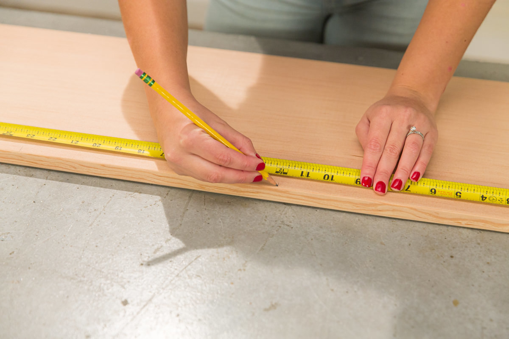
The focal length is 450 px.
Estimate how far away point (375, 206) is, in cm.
48.6
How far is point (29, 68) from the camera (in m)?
0.629
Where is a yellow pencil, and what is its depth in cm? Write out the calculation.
Location: (193, 117)
Edge pixels: (136, 70), (277, 185)
Apparent span = sqrt((277 - 136)^2 + (185 - 70)^2) = 182 px
Physical span: about 17.8 cm
Depth = focal length * physical span / apparent span = 450 * 17.8 / 182 = 44.0 cm
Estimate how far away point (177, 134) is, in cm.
45.4
